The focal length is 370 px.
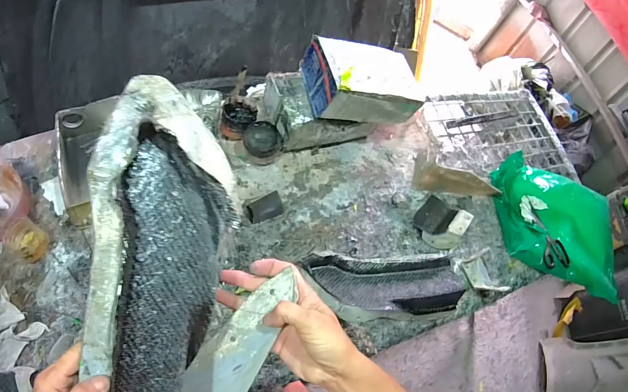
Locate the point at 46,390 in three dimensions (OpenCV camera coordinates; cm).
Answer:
(-19.9, 14.2, 19.6)

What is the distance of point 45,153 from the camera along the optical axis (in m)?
0.709

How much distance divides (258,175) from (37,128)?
113.2cm

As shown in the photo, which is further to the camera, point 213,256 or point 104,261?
point 213,256

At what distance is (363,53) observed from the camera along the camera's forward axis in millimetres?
784

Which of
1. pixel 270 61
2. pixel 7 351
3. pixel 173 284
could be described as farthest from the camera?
pixel 270 61

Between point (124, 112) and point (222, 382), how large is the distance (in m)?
0.296

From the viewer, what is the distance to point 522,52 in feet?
7.965

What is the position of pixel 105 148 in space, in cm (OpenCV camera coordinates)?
(-17.0, -4.4, 27.0)

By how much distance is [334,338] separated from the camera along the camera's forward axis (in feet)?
1.069

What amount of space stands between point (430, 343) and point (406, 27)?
5.211ft

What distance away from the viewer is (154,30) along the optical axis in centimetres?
131.2

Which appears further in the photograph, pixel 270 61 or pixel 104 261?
pixel 270 61

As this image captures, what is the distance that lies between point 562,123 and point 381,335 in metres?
2.067

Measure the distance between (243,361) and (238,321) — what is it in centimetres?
4.4

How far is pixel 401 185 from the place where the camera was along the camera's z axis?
2.942ft

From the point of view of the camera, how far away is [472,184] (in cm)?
90.6

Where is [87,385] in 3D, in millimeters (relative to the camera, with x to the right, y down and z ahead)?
(-170, 140, 215)

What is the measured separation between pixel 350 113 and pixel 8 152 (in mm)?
817

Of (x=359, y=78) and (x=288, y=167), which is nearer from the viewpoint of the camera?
(x=359, y=78)

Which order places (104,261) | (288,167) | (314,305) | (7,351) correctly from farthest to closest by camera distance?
(288,167)
(7,351)
(314,305)
(104,261)

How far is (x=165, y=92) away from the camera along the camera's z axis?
1.019 feet

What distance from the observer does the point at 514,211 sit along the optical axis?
0.924 metres
